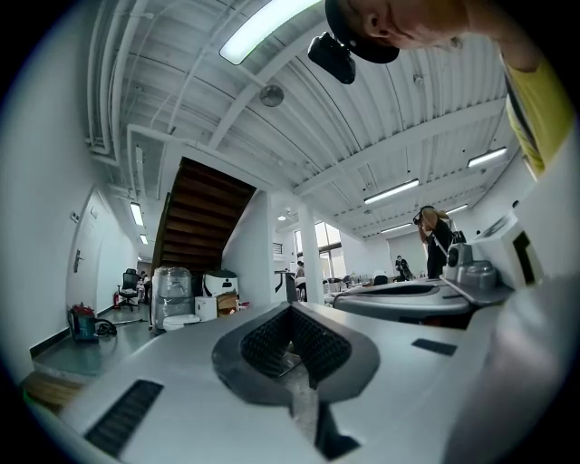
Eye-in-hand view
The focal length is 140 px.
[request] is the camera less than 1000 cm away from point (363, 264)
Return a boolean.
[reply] True
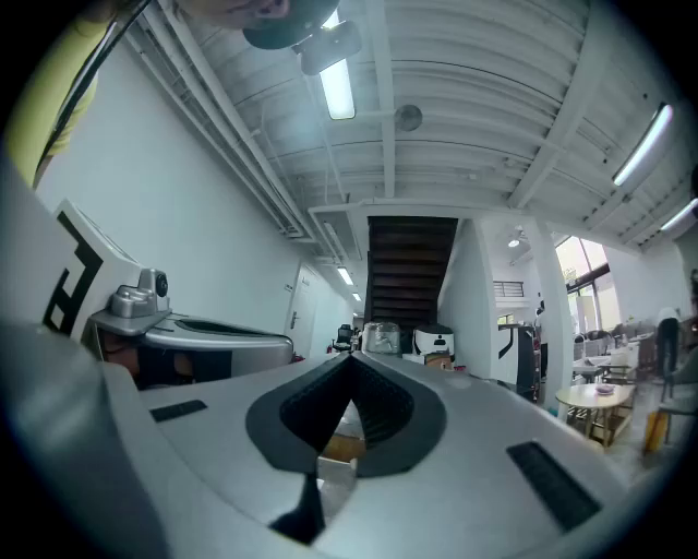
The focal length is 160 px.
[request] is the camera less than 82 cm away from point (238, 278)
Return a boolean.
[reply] False
